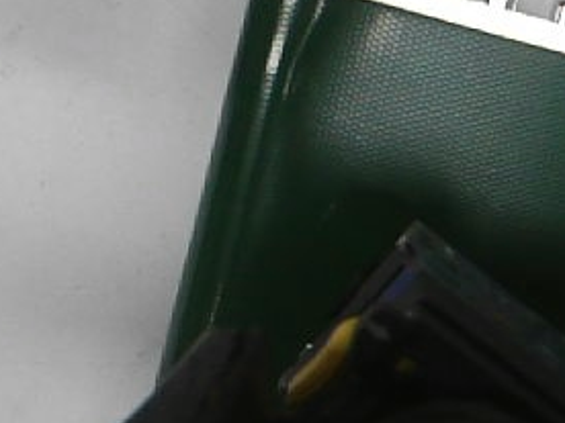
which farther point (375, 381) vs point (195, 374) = point (375, 381)
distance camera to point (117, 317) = 0.256 m
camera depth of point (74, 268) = 0.254 m
